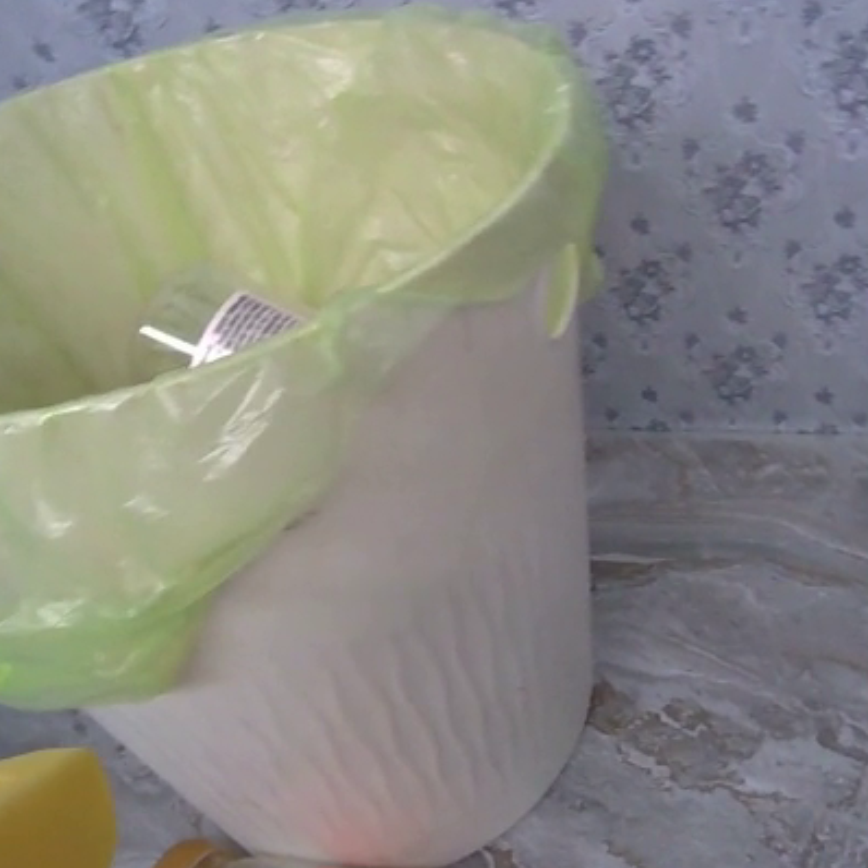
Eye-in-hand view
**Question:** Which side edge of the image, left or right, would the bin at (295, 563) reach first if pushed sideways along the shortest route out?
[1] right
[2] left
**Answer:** 2

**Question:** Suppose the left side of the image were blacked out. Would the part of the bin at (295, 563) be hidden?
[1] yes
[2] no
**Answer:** 1

